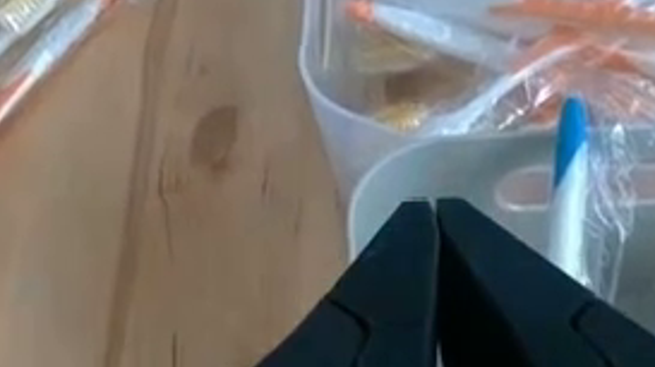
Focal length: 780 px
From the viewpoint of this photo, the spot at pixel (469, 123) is 0.24 metres away.
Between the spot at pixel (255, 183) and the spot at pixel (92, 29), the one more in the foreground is the spot at pixel (255, 183).
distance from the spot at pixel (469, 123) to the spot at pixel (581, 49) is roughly 0.05 metres
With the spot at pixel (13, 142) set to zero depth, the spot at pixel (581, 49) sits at -0.05 metres.
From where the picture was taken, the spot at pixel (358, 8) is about 0.27 metres away.
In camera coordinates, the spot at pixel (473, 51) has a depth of 0.26 metres.
